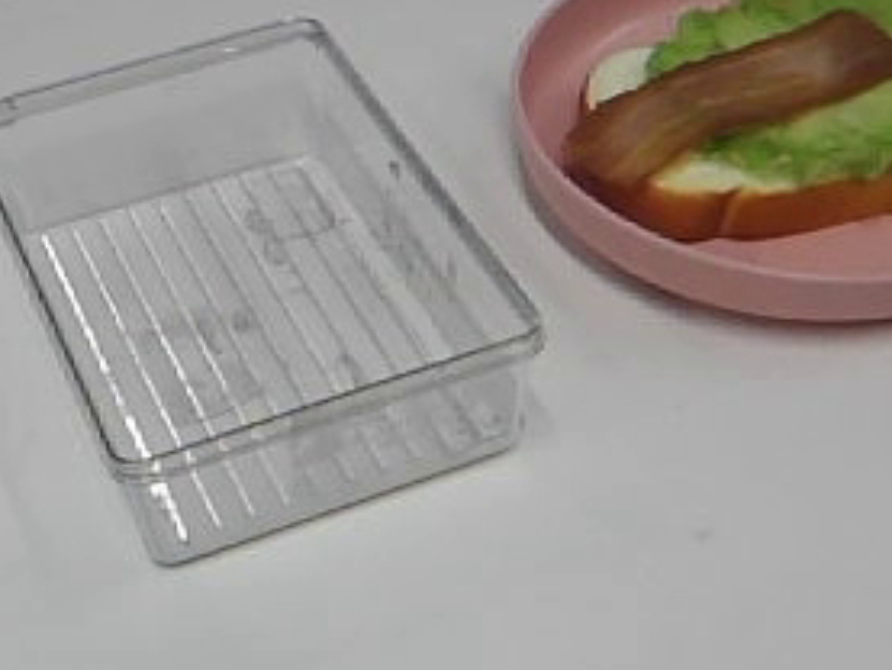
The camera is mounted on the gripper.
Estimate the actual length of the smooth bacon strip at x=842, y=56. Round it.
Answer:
12 centimetres
